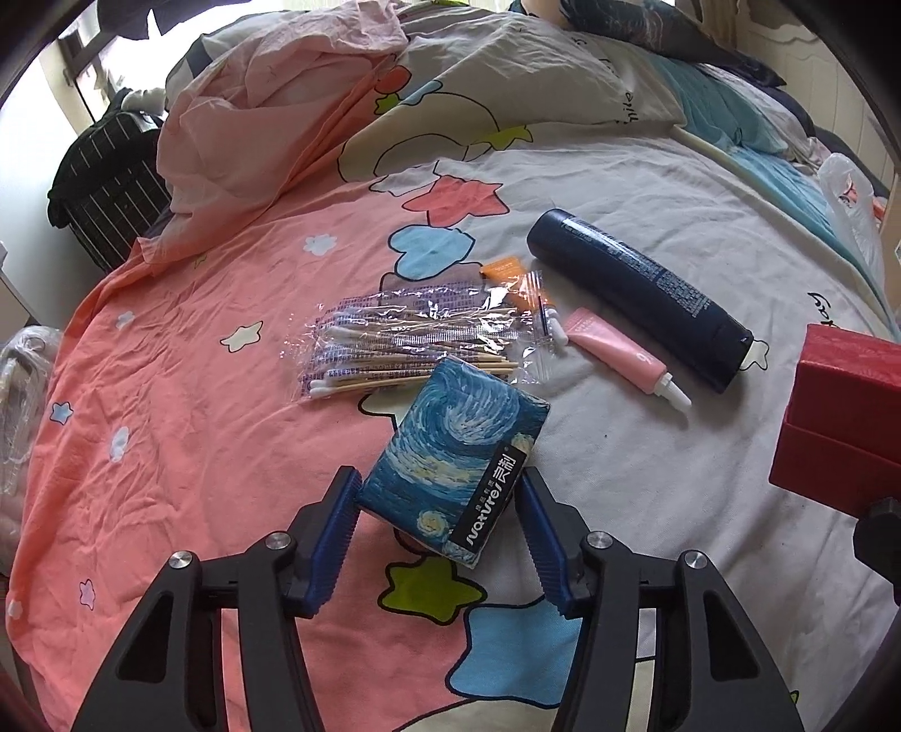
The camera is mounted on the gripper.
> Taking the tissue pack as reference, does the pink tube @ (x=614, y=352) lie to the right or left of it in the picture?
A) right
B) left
A
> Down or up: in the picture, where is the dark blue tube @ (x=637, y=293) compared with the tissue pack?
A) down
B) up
B
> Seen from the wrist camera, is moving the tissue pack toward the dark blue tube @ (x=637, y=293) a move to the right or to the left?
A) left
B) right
B
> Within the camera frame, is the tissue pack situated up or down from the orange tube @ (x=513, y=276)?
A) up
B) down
B
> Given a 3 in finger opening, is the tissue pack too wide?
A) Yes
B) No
B
